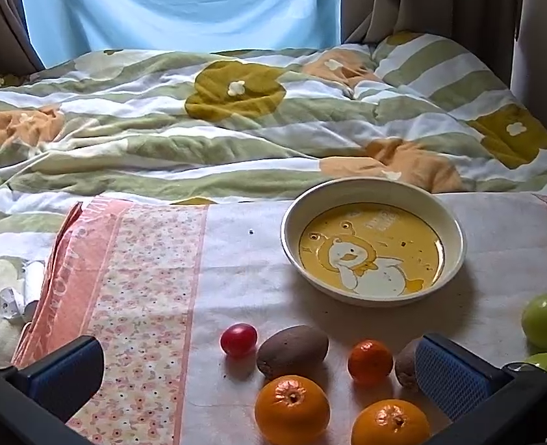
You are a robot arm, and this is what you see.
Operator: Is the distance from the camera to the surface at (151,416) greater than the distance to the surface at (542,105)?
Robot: Nope.
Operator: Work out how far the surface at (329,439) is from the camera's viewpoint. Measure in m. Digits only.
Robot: 0.365
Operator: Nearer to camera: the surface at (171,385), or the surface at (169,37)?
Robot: surface at (171,385)
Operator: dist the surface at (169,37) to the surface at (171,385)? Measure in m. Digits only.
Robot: 1.498
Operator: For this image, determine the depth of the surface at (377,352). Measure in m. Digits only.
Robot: 0.392
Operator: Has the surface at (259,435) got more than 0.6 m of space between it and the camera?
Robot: Nope.
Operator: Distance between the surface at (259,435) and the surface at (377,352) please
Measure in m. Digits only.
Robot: 0.120
